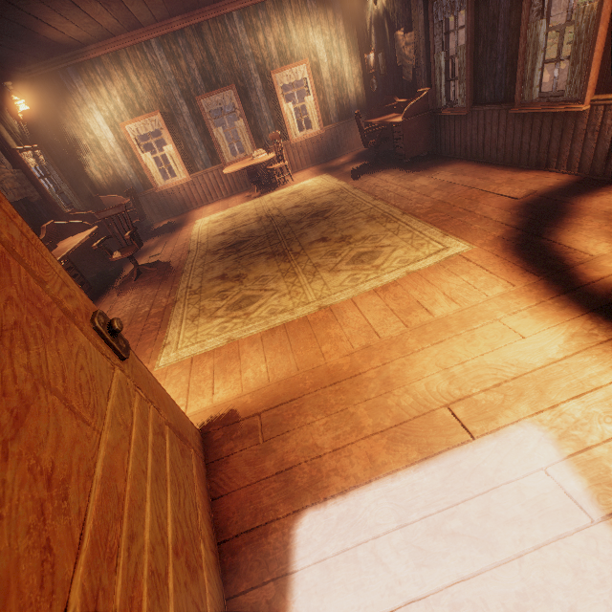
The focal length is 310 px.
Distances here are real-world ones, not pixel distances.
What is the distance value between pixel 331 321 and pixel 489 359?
1.32 metres

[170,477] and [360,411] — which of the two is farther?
[360,411]

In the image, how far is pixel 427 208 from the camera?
4371 millimetres

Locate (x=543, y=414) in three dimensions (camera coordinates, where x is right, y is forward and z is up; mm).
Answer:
(1332, 1716, -609)

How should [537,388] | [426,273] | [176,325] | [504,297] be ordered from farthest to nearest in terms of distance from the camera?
[176,325]
[426,273]
[504,297]
[537,388]

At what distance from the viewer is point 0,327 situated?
94 centimetres

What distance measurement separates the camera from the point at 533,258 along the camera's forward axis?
2830 mm

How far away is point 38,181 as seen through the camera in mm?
5934

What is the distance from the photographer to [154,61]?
7.25 m

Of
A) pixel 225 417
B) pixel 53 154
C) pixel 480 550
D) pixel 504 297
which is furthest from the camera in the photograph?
pixel 53 154

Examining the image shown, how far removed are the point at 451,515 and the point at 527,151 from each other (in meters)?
5.07

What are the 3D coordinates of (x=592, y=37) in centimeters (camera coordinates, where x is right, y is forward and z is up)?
(301, 321, 281)

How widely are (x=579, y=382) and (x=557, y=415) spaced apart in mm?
294

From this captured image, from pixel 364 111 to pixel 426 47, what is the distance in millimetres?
3294

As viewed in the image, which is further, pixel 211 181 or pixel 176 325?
pixel 211 181

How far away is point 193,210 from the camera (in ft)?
29.0

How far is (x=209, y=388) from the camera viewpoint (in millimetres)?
2652

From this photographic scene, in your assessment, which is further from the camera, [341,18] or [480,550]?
[341,18]

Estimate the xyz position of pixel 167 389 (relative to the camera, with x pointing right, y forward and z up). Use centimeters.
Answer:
(-126, 280, -77)

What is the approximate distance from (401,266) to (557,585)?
259cm

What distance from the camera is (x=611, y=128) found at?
3369 millimetres

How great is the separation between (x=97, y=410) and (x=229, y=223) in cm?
583

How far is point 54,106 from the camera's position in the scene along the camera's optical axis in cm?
725
